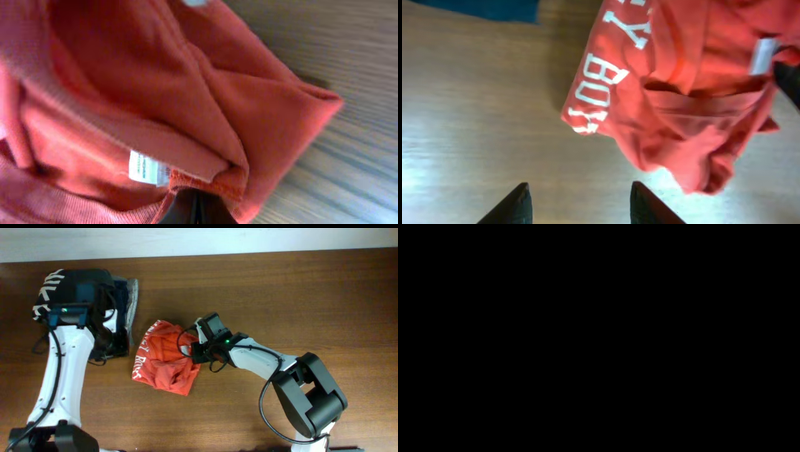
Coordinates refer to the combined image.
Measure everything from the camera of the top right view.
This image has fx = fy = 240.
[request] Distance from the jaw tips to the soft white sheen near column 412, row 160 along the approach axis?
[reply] 136 mm
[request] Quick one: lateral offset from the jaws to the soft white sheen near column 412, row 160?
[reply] 184 mm to the left
